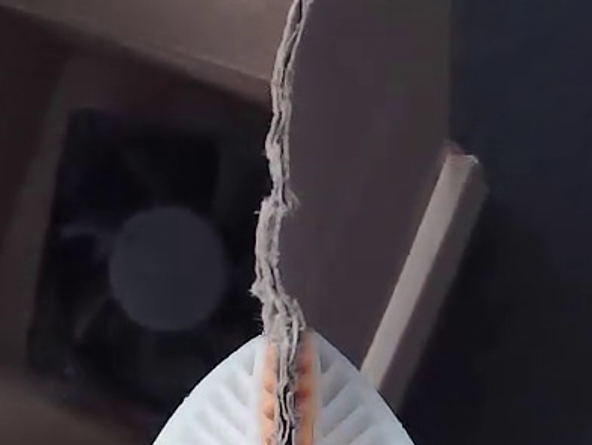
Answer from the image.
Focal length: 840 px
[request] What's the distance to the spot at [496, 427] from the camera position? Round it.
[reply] 26 centimetres
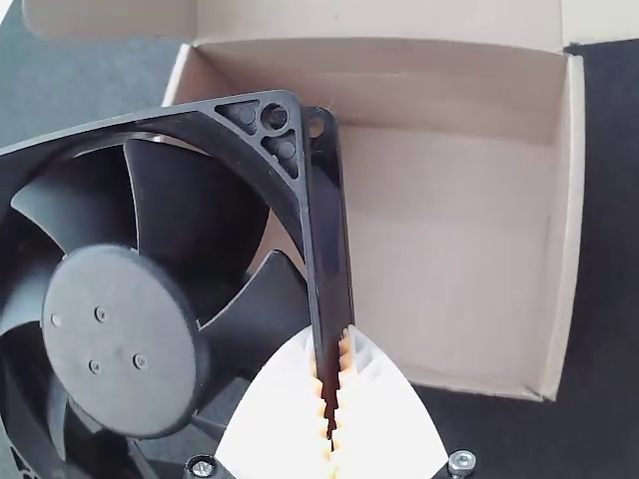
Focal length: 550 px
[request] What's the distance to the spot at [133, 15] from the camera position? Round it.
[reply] 20 centimetres
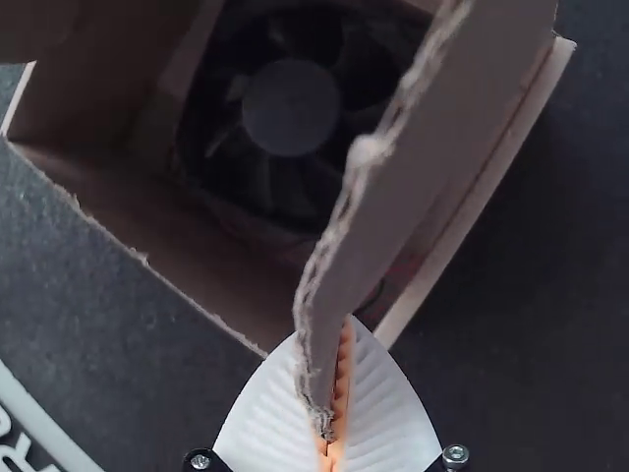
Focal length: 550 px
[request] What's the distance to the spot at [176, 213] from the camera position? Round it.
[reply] 22 centimetres
